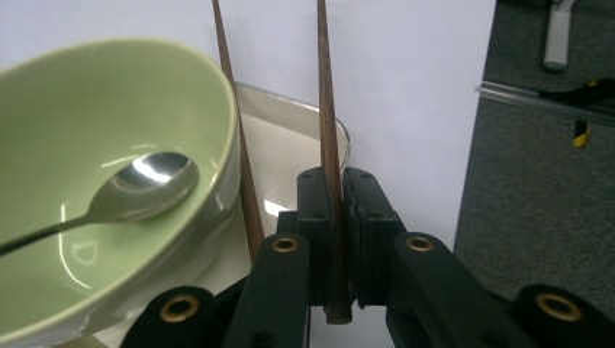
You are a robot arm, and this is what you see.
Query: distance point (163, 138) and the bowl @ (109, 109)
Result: about 2.7 centimetres
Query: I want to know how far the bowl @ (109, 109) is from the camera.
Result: about 15.3 centimetres
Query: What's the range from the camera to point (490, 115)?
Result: about 104.2 centimetres
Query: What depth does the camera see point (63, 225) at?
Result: about 13.4 centimetres
